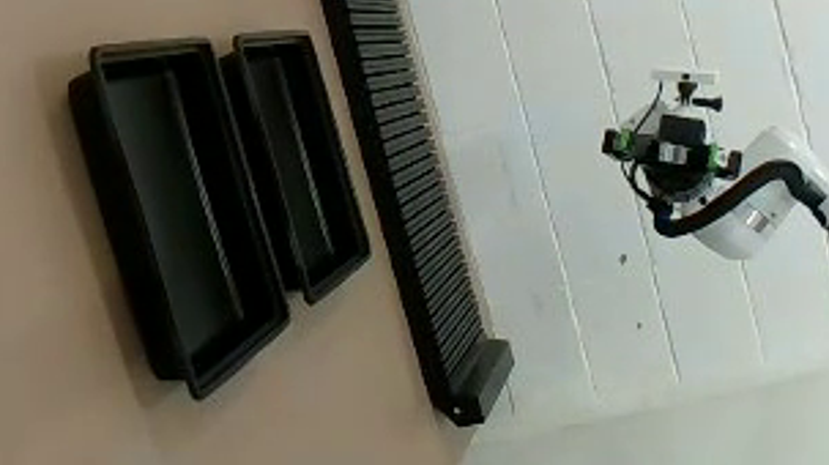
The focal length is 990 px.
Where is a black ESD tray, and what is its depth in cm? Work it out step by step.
Position in the image: (151, 108)
Endpoints: (132, 46), (228, 377)
Apparent span = √((228 − 132)² + (377 − 46)²) = 345 px
Physical span ≈ 18.9 cm
Distance = focal length × physical span ÷ apparent span = 990 × 18.9 ÷ 345 = 54.2 cm
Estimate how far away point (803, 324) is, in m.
2.044
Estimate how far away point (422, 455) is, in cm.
87.9
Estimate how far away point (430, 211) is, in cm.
100.0
